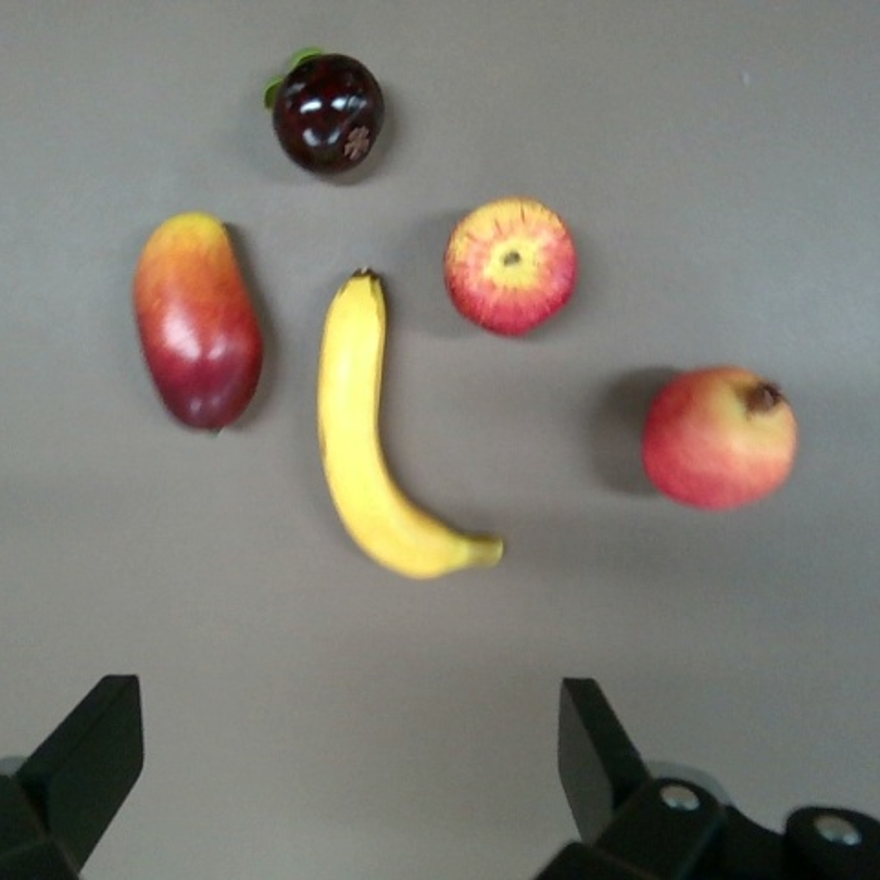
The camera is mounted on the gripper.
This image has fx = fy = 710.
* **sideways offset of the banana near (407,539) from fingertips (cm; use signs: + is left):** -1.8
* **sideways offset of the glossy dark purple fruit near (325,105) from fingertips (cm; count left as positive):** +2.6
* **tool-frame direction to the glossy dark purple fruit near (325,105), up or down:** up
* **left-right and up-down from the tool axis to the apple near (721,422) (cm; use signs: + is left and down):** [-17.6, -5.8]
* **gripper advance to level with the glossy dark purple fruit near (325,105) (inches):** 8.7
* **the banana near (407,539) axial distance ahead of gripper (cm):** 25.6
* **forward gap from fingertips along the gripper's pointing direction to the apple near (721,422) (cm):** 20.2
